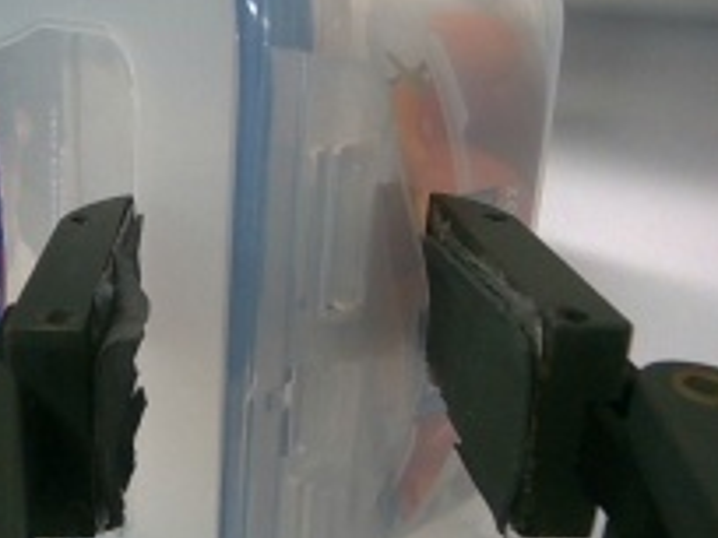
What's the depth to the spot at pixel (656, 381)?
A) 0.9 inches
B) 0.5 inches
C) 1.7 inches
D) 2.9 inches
D
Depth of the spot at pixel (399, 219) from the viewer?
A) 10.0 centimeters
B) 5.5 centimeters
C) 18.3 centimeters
A
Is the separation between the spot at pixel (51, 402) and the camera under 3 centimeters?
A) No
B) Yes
A
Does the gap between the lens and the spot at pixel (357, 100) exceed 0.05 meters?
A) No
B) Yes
B
